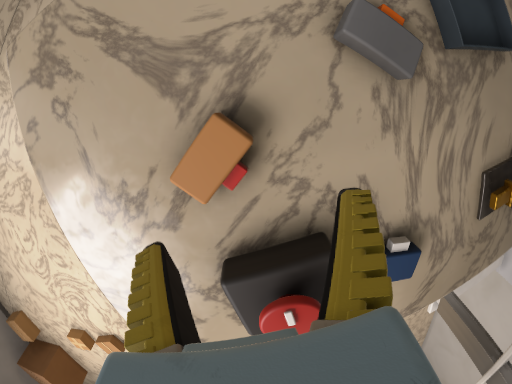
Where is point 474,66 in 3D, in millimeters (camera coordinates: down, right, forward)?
(-180, 313, 195)

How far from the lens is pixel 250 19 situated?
0.19 metres

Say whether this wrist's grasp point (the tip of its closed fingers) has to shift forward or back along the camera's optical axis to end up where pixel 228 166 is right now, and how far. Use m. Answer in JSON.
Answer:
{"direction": "forward", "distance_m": 0.074}

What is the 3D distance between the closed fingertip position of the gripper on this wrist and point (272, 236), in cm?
13.7

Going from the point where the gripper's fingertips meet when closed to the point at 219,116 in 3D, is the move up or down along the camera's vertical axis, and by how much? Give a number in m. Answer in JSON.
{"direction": "up", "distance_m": 0.094}

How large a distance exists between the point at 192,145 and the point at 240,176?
5.4cm

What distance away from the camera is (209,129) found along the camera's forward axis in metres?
0.20

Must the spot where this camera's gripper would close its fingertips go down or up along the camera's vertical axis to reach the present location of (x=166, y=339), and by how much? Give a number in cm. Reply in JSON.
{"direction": "down", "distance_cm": 2.1}

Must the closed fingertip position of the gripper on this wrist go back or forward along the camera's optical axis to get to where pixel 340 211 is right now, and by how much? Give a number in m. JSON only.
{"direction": "back", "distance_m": 0.028}

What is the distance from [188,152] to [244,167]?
0.179 ft

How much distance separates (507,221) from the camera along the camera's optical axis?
294mm

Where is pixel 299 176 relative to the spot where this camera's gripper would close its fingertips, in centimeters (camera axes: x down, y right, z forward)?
(-4.4, 4.8, 10.9)

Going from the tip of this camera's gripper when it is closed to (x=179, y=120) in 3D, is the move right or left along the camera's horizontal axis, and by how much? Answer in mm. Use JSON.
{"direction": "left", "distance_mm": 75}

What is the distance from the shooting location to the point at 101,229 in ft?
0.86

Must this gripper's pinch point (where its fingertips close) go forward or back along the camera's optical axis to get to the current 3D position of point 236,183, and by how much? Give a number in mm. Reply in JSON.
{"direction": "forward", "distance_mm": 86}

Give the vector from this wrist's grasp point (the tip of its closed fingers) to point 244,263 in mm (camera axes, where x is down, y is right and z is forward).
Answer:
(52, -11, 115)

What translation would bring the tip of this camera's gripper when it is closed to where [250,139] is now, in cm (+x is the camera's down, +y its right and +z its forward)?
(-7.4, -0.3, 6.7)

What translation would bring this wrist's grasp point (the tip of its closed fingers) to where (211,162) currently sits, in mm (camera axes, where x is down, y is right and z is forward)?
(-54, -38, 72)

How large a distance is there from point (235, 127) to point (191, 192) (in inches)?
2.93

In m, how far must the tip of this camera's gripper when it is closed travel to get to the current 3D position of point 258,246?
0.14
